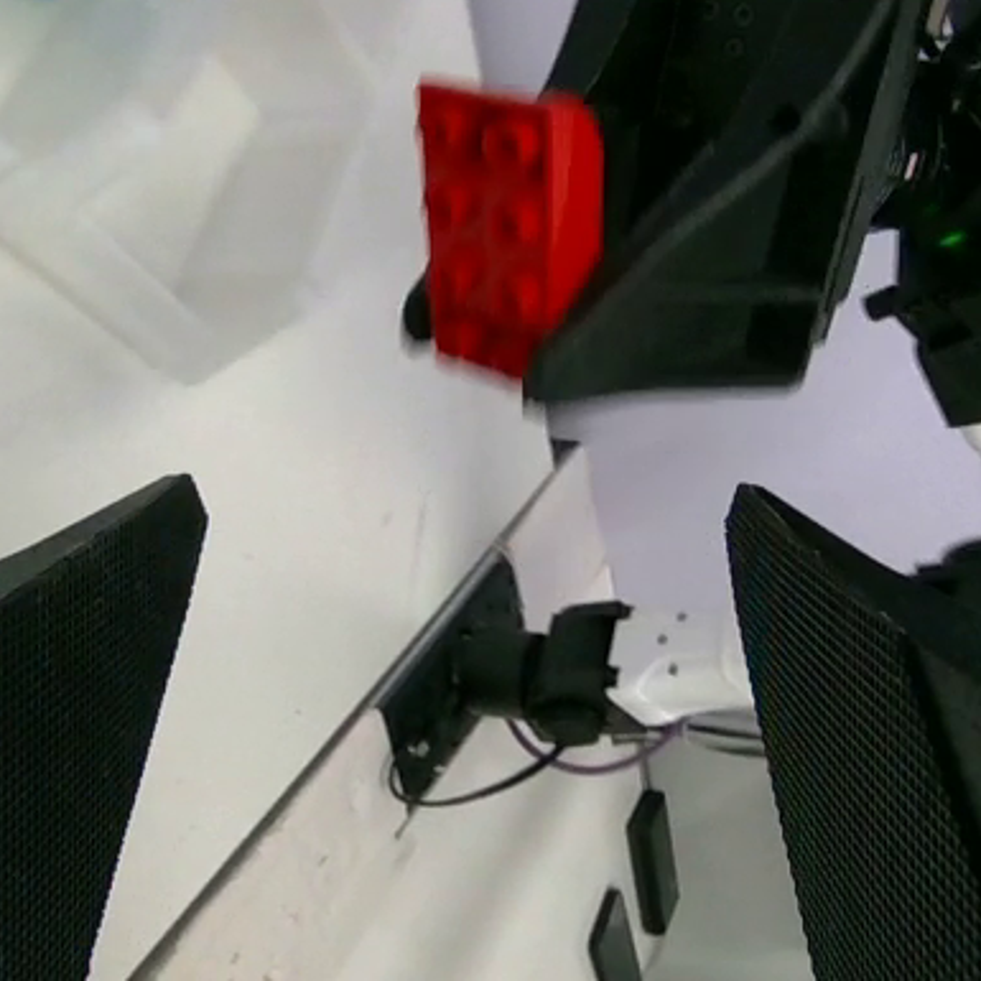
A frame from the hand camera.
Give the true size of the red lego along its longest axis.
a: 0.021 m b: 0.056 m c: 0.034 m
b
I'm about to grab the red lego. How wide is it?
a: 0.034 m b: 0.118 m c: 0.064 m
a
